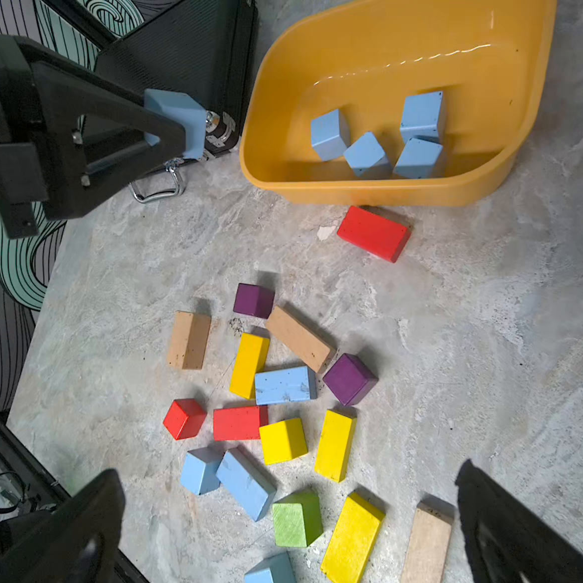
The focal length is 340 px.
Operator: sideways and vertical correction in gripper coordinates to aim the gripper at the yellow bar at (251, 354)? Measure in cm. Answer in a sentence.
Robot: The sideways and vertical offset from the gripper's axis to the yellow bar at (251, 354) is 3.3 centimetres to the left and 11.7 centimetres down.
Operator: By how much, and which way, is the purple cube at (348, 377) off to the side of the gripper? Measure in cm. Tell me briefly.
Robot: Estimate: 5.3 centimetres to the right.
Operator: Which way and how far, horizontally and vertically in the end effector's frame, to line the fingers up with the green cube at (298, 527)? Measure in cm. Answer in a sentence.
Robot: You'd move 1.2 centimetres to the right and 19.1 centimetres down.
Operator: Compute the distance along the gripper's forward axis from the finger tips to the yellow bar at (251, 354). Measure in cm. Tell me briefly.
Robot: 22.2 centimetres ahead.
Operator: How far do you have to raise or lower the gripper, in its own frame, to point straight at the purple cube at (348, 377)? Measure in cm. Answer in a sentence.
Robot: Go 9.0 centimetres down.
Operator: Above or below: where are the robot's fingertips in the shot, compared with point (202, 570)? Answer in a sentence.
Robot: The robot's fingertips appear above point (202, 570) in the shot.
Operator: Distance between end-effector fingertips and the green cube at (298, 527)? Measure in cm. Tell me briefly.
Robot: roughly 21.8 centimetres
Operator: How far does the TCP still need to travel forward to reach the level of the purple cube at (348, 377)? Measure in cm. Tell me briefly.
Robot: 15.6 centimetres or so.
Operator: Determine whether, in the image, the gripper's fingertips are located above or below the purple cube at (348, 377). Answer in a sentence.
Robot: The gripper's fingertips appear below the purple cube at (348, 377) in the image.
